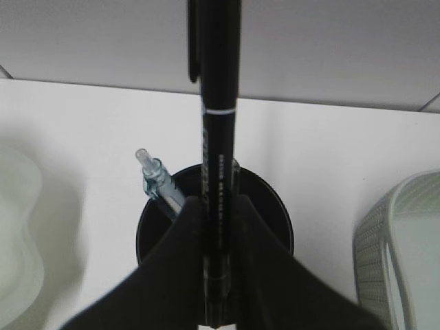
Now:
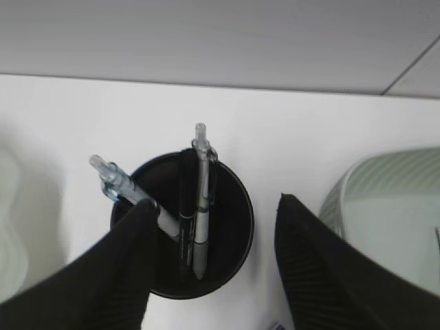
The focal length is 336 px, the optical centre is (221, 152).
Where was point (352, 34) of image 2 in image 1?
[394, 45]
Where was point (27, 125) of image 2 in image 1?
[51, 131]
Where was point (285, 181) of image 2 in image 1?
[316, 198]
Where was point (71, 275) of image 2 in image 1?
on the gripper
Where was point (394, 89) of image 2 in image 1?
[433, 106]
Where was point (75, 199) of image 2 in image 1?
[96, 208]
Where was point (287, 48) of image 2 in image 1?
[323, 58]
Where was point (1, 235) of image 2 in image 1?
[18, 243]
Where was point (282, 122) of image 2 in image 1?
[313, 136]
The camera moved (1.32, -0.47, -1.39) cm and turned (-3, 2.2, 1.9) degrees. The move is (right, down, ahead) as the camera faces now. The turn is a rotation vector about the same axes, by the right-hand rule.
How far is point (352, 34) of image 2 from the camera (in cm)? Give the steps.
Match in image 1: (394, 45)
Lens distortion: small
Corrected for the turn = (394, 45) rotated by (3, -2.2, -1.9) degrees = (377, 22)
Shift in x = 377 - 352 = 25 px
Pixels from centre = 377 - 221 = 156 px
Depth = (focal length · move right - pixels from centre · move ahead) / shift = (336 · 1.32 - 156 · (-1.39)) / 25 = (443.52 - (-216.84)) / 25 = 660.36 / 25 = 26.4 cm
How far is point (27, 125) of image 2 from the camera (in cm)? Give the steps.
Match in image 1: (51, 131)
Lens distortion: small
Corrected for the turn = (51, 131) rotated by (3, -2.2, -1.9) degrees = (33, 119)
Shift in x = 33 - 27 = 6 px, too small to triangulate
Estimated depth ≈ 31.5 cm
